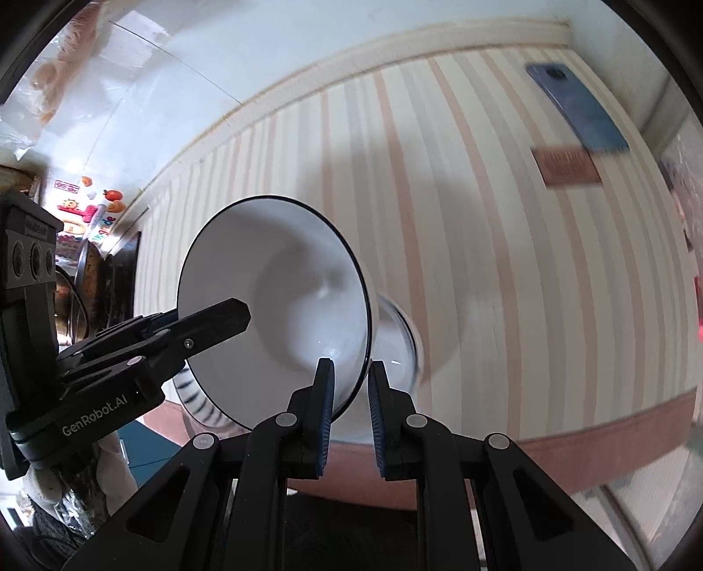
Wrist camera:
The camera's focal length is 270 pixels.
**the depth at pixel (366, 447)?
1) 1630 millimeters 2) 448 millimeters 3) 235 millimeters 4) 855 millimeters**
3) 235 millimeters

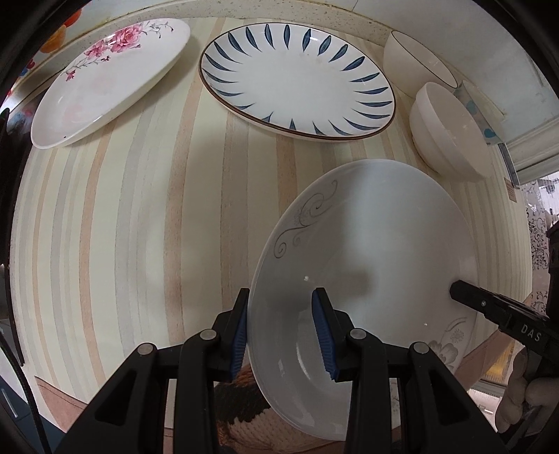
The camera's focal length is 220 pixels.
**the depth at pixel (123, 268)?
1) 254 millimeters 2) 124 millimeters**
2) 124 millimeters

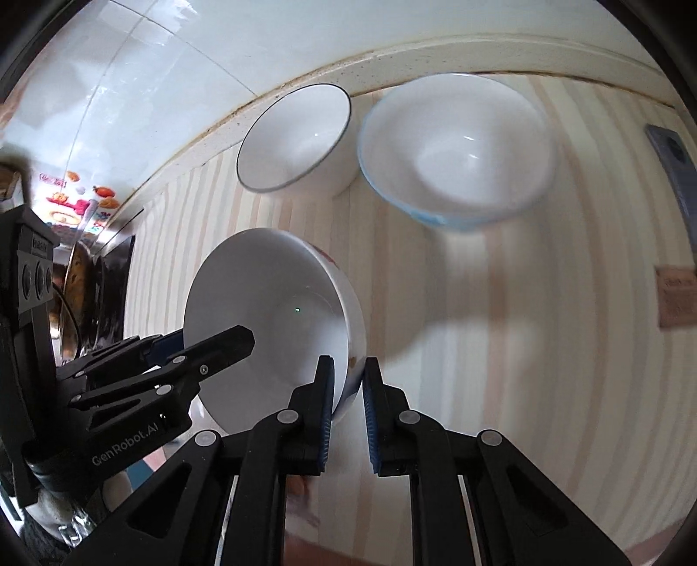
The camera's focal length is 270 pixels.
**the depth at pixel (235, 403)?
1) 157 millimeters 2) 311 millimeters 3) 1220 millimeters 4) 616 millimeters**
1) 157 millimeters

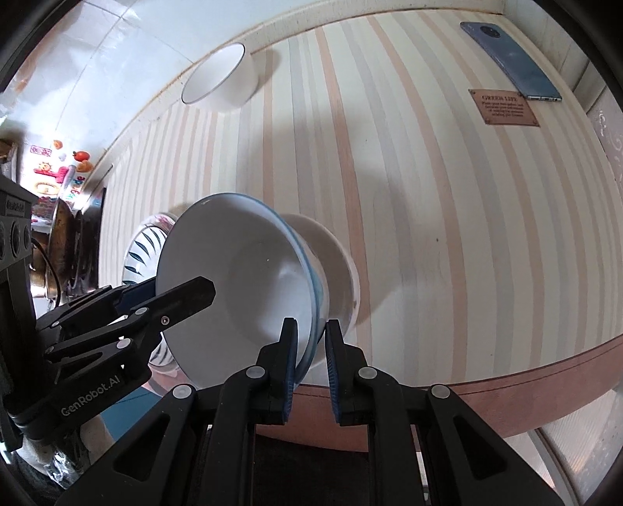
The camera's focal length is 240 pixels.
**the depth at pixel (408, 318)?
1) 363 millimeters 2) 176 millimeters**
2) 176 millimeters

